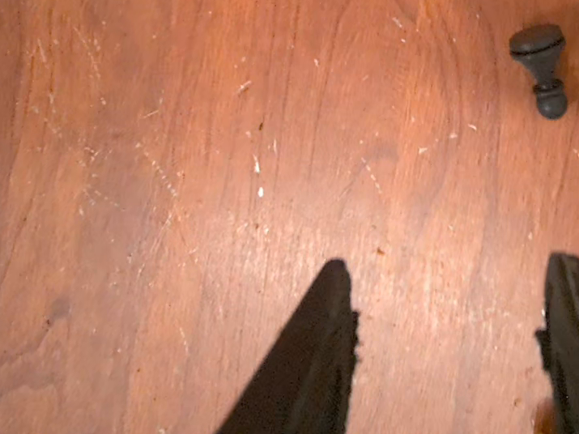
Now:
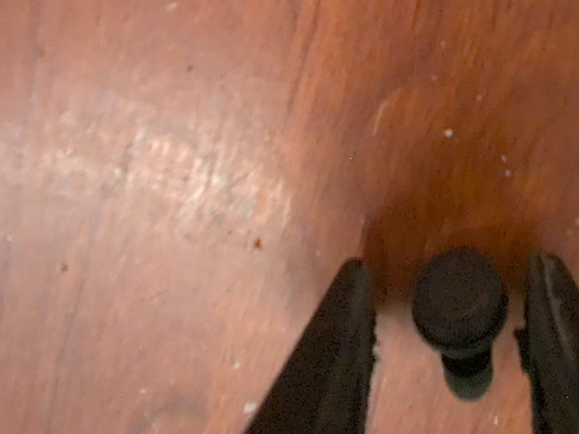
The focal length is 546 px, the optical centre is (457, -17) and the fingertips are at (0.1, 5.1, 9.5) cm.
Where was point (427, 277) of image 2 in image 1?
[519, 40]
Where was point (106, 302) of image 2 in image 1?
[340, 82]
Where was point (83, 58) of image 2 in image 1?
out of view
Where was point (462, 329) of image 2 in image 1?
[539, 54]
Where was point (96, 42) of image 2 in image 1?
out of view
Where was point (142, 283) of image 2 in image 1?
[358, 70]
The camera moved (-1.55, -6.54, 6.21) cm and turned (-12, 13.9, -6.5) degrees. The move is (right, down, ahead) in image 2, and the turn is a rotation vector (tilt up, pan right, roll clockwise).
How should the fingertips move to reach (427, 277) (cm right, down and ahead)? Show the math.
Match in image 1: (519, 40)
Lens distortion: small
Corrected for the turn = (519, 40) rotated by (12, -13.9, 6.5) degrees = (385, -76)
Shift in y = -76 - 277 = -353 px
Pixels from centre = -76 - (-17) = -59 px
Depth = (focal length * move down - pixels from centre * move ahead) / shift = (546 * (-6.54) - (-59) * 6.21) / (-353) = (-3570.84 - (-366.39)) / (-353) = -3204.45 / (-353) = 9.1 cm
Right of the camera ~ -0.5 cm
Down from the camera ~ 4.6 cm
Offset = (right, down, depth) - fingertips = (-0.5, 4.6, 9.1) - (0.1, 5.1, 9.5) = (-0.6, -0.5, -0.4) cm
Between the fingers? yes
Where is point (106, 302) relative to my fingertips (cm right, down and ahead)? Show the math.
Match in image 1: (340, 82)
Lens distortion: small
Corrected for the turn = (340, 82) rotated by (12, -13.9, 6.5) degrees = (188, -53)
Shift in y = -53 - 302 = -355 px
Pixels from centre = -53 - (-17) = -36 px
Depth = (focal length * move down - pixels from centre * move ahead) / shift = (546 * (-6.54) - (-36) * 6.21) / (-355) = (-3570.84 - (-223.56)) / (-355) = -3347.28 / (-355) = 9.4 cm
Right of the camera ~ -6.1 cm
Down from the camera ~ 5.2 cm
Offset = (right, down, depth) - fingertips = (-6.1, 5.2, 9.4) - (0.1, 5.1, 9.5) = (-6.2, 0.1, -0.1) cm
Between the fingers? no
